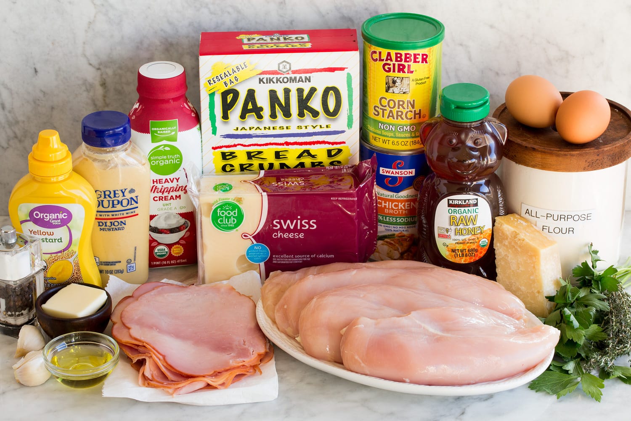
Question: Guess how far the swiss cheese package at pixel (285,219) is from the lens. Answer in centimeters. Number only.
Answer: 103.2

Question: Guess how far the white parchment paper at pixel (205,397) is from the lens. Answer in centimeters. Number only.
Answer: 91.2

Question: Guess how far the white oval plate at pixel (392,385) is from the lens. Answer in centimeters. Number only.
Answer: 89.9

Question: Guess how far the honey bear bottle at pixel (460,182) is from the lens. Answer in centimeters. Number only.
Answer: 101.6

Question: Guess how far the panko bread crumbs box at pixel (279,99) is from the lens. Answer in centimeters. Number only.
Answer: 103.3

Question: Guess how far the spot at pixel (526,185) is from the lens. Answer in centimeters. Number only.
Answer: 101.3

